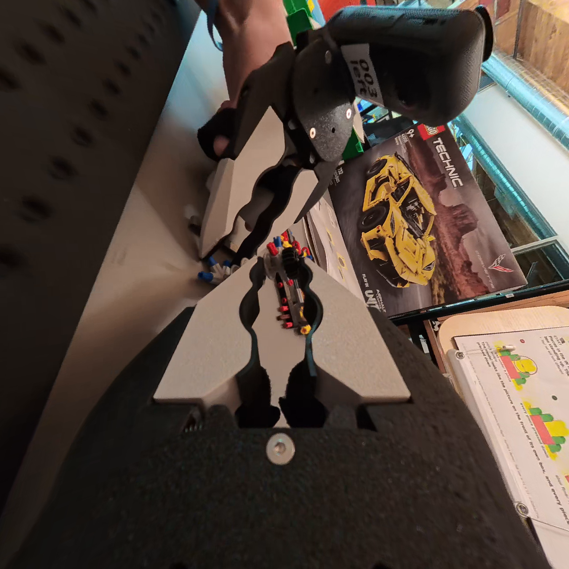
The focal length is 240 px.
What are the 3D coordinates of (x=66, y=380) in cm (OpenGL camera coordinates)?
(-8.1, -3.6, -8.9)

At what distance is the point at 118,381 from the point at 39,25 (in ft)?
0.498

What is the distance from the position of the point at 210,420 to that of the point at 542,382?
53.3cm

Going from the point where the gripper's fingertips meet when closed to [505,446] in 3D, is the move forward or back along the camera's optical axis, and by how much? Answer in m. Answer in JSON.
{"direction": "forward", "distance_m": 0.186}

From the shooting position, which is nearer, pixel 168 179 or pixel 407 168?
pixel 168 179

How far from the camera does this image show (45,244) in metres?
0.081

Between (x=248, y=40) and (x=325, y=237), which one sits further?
(x=325, y=237)

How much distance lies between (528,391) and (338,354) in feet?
1.582

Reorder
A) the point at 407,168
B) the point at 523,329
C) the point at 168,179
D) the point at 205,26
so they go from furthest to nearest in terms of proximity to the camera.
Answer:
the point at 407,168 → the point at 523,329 → the point at 205,26 → the point at 168,179

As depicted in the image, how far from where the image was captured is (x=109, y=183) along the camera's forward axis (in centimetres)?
10.8

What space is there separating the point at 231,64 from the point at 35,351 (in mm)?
227

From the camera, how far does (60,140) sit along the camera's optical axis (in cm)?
9.4

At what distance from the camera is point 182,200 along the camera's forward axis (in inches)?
6.58

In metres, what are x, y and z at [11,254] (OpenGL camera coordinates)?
(-0.083, 0.009, -0.072)

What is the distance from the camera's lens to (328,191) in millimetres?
594

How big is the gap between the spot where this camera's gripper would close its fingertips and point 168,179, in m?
0.097

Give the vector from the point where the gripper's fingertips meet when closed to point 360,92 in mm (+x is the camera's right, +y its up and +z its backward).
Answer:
(55, 120, -16)

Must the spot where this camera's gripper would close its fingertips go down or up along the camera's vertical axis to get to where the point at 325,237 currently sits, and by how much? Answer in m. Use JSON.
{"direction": "up", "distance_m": 0.068}

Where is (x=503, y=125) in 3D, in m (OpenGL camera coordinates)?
(3.574, 2.595, -3.903)

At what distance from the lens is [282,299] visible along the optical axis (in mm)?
234

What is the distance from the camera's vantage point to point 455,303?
45.7 centimetres

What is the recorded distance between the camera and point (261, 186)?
7.91 inches

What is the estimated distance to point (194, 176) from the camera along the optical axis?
18.6 centimetres

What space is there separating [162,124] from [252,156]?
0.084 m

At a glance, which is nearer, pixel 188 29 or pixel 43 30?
pixel 43 30

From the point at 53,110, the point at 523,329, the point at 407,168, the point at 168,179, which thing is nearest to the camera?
the point at 53,110

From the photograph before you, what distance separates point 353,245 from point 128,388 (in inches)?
20.87
